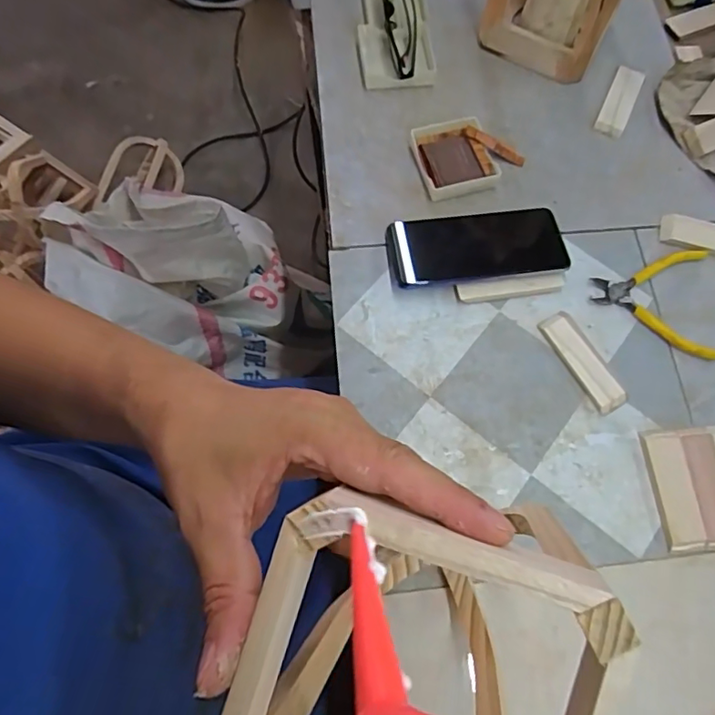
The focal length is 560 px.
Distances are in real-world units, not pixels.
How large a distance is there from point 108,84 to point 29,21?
0.34 m

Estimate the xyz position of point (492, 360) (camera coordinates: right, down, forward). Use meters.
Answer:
(0.120, 0.002, 0.479)

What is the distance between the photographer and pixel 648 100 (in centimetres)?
56.6

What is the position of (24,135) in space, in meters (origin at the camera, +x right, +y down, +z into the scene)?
(-0.751, -0.507, 1.331)

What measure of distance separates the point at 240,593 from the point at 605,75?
0.63 m

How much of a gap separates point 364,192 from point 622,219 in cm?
25.5

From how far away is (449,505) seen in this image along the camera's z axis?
0.645ft

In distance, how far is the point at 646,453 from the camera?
1.473 feet

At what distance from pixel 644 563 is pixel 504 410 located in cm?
16.0

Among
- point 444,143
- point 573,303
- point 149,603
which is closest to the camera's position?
point 149,603

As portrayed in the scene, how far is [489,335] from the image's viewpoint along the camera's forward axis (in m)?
0.49

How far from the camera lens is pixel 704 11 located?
2.043ft

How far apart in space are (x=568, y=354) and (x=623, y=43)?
396 mm

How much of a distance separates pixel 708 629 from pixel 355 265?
16.24 inches

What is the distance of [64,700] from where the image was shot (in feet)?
0.86

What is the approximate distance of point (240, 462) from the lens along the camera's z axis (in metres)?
0.23

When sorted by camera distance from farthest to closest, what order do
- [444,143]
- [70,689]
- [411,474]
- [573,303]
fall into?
1. [444,143]
2. [573,303]
3. [70,689]
4. [411,474]

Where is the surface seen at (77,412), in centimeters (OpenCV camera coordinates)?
(-15.3, 3.0, 32.2)

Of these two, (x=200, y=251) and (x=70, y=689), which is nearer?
(x=70, y=689)

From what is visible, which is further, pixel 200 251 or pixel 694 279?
pixel 200 251

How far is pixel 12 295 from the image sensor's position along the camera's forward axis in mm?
349

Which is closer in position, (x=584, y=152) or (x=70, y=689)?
(x=70, y=689)

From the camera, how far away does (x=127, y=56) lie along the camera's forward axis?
1.63 metres
